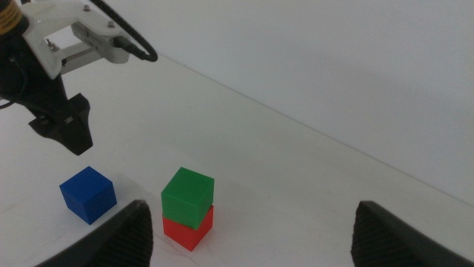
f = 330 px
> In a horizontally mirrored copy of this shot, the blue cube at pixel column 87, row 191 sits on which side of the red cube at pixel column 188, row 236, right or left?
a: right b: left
a
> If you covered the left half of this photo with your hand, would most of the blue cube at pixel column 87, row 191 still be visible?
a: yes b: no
b
